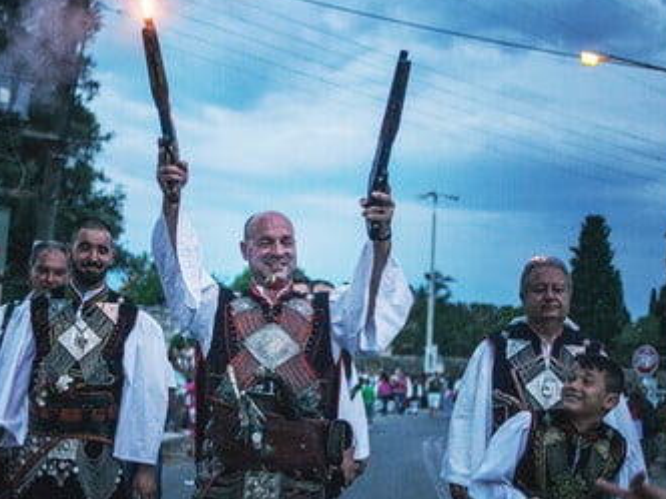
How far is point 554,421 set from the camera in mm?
4936

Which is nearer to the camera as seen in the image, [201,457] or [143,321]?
[201,457]

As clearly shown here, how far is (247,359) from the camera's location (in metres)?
4.72

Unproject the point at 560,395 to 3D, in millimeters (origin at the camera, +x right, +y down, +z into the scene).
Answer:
(1084, 700, 5065)

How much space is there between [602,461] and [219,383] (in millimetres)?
1772

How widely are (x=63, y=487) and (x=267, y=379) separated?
55.5 inches

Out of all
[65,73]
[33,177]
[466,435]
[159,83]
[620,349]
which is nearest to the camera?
[159,83]

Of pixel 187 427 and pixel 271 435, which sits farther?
pixel 187 427

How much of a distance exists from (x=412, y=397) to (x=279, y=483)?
5485 cm

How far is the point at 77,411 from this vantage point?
544 centimetres

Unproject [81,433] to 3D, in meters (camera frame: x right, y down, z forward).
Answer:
(-1.33, 0.97, 5.42)

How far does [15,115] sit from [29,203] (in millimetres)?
17985

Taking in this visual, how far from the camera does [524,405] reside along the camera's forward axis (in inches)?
202

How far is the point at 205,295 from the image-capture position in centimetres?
489

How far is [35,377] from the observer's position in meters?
5.47

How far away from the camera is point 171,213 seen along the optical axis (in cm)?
474

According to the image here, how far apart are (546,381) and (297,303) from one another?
130 centimetres

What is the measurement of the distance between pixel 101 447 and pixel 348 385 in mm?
1364

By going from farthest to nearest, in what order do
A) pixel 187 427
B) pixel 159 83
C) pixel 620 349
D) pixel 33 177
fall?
pixel 620 349, pixel 33 177, pixel 187 427, pixel 159 83

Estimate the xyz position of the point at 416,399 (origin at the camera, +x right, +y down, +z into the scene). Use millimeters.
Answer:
(4728, 8601, 60037)

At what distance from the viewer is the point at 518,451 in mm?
4837

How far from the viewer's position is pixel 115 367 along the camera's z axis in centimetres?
558

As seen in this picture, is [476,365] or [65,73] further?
[65,73]
